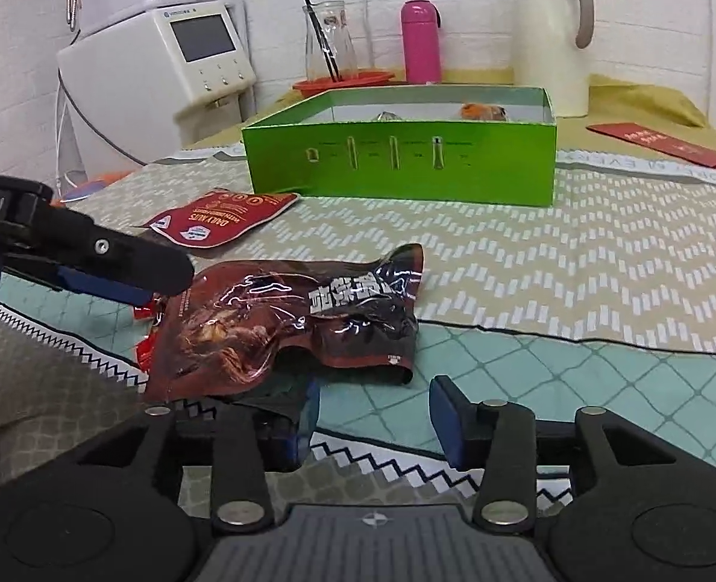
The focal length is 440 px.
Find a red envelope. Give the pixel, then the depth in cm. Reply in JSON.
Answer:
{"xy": [659, 142], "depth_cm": 48.5}

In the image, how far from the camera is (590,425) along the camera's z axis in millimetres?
80

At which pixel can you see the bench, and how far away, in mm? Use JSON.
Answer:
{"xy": [645, 267], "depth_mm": 251}

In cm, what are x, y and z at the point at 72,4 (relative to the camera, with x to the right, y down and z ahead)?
(-59.4, -57.3, 63.8)

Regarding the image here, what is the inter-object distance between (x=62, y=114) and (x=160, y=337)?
3.649ft

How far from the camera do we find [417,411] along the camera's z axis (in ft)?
0.610

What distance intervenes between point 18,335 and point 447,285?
31.4 cm

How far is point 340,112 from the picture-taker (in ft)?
1.857

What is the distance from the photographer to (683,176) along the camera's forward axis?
1.216 feet

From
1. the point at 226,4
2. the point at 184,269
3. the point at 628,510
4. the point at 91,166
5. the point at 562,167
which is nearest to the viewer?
the point at 628,510

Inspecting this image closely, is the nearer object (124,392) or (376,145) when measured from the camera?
(124,392)

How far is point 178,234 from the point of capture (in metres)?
0.365

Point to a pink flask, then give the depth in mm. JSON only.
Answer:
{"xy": [420, 40], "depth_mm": 689}

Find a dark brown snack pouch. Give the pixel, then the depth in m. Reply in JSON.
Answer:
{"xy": [291, 320], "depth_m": 0.206}

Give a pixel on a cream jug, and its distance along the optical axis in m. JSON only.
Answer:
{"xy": [552, 37], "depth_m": 0.573}

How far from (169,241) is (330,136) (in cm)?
16.7

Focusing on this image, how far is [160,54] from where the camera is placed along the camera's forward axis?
2.379 ft

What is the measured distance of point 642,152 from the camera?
45.1 centimetres

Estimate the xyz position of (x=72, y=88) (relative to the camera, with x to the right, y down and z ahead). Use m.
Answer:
(-0.709, -0.486, 0.859)

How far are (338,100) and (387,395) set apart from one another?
470 mm

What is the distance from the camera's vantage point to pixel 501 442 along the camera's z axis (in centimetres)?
7.8

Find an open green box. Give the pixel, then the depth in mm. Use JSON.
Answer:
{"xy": [403, 169], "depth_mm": 363}

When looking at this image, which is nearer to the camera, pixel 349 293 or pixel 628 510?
pixel 628 510
